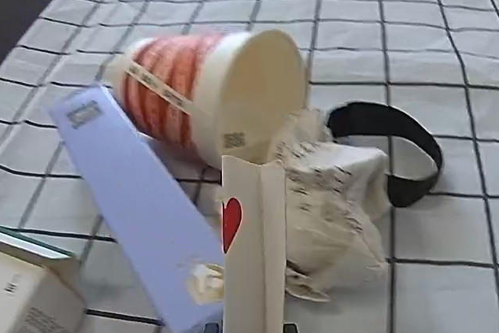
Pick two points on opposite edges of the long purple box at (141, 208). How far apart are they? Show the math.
Physical size: about 3.1 cm
Endpoints: (108, 228), (181, 186)
Size in the image = sqrt((181 - 108)^2 + (228 - 186)^2) = 84 px
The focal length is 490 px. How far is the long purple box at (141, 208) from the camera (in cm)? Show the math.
Depth = focal length * physical size / size in the image = 490 * 3.1 / 84 = 18.1 cm
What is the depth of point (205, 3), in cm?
35.5
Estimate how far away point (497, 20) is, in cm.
30.1
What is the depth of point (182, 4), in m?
0.359
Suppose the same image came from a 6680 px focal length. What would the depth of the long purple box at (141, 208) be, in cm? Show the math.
Depth = focal length * physical size / size in the image = 6680 * 3.1 / 84 = 246.5 cm
